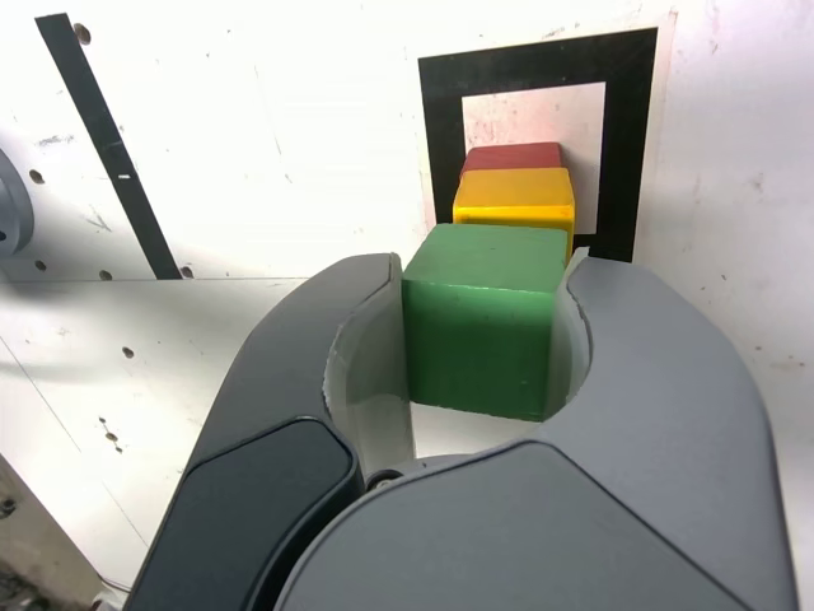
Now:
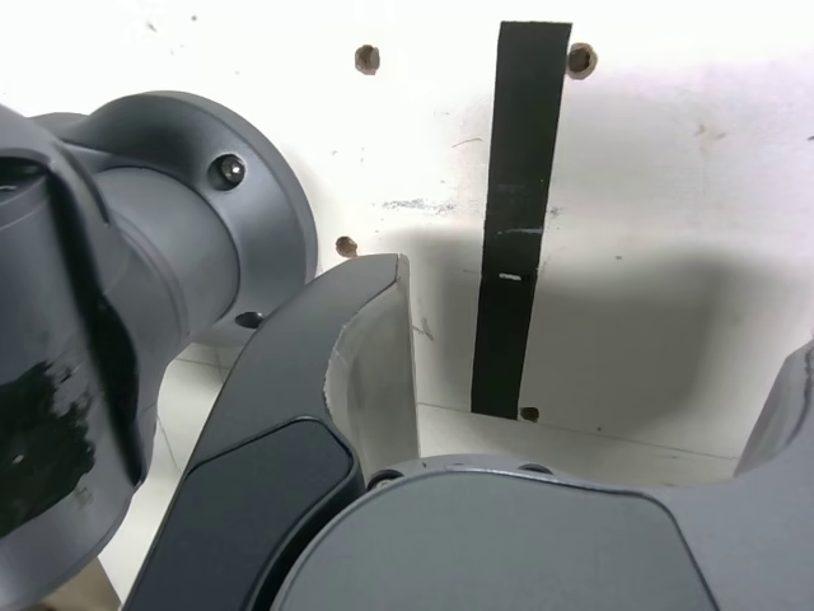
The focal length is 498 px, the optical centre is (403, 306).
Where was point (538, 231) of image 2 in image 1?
[120, 142]
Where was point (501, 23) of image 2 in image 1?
[34, 19]
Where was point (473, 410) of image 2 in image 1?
[158, 278]
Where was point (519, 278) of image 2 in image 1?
[129, 176]
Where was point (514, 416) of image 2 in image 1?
[180, 276]
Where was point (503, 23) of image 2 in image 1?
[35, 19]
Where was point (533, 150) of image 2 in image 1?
[91, 92]
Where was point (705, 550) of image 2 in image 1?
on the gripper
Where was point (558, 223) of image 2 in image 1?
[127, 134]
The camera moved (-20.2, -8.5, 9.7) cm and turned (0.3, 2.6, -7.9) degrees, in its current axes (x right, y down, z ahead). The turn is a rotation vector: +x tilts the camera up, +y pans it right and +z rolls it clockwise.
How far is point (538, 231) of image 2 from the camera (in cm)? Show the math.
Same point in image 1: (120, 142)
Lens distortion: small
Corrected for the turn = (120, 142) rotated by (-0.3, -2.6, 7.9) degrees = (116, 101)
Shift in x = 116 - 538 = -422 px
Pixels from centre = 116 - 403 = -287 px
Depth = (focal length * move right - pixels from centre * move ahead) / shift = (498 * (-20.2) - (-287) * 9.7) / (-422) = (-10059.6 - (-2783.9)) / (-422) = -7275.7 / (-422) = 17.2 cm
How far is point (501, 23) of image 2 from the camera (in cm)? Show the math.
Same point in image 1: (34, 19)
Lens distortion: small
Corrected for the turn = (34, 19) rotated by (-0.3, -2.6, 7.9) degrees = (44, -38)
Shift in x = 44 - 501 = -457 px
Pixels from centre = 44 - 403 = -359 px
Depth = (focal length * move right - pixels from centre * move ahead) / shift = (498 * (-20.2) - (-359) * 9.7) / (-457) = (-10059.6 - (-3482.3)) / (-457) = -6577.3 / (-457) = 14.4 cm
